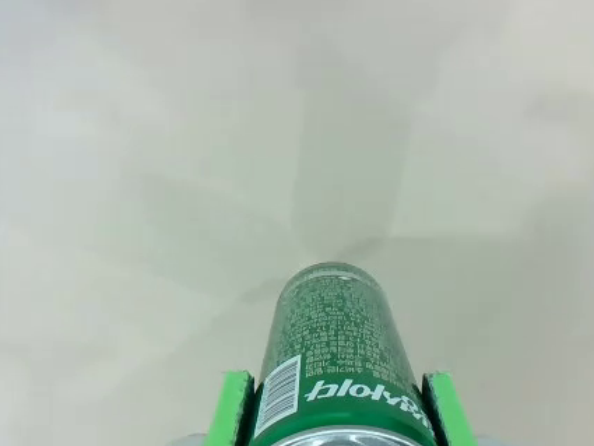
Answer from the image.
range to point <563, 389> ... 276 mm
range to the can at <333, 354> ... 126 mm
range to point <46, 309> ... 275 mm
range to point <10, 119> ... 252 mm
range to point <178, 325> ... 274 mm
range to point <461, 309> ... 267 mm
